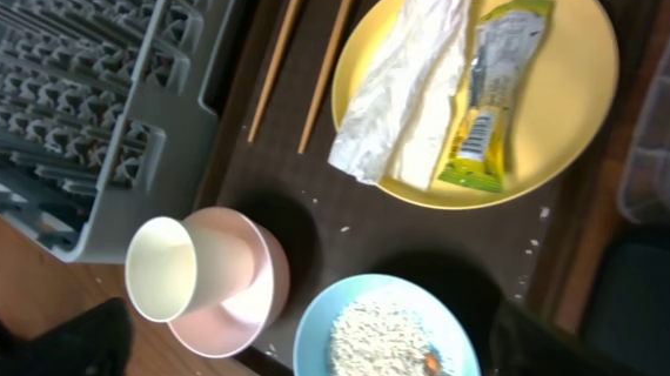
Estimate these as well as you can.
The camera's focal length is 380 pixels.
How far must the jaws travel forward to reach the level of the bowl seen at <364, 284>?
Approx. 14.7 centimeters

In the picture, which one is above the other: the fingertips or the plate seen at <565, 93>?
The plate seen at <565, 93>

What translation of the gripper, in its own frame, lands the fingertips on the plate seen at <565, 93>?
Right: 16.6 centimeters, up: 2.8 centimeters, forward: 17.9 centimeters

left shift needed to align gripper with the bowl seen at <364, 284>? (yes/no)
No

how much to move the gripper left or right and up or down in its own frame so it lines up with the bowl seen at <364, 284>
Right: 3.9 centimeters, down: 10.0 centimeters

